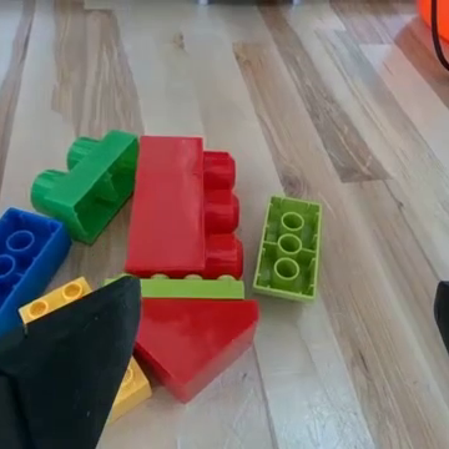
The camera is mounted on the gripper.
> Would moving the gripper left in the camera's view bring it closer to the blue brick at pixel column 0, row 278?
yes
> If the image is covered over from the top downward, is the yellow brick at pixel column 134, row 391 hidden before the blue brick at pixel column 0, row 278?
no
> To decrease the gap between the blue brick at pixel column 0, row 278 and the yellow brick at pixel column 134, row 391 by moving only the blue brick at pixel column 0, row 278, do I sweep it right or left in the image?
right
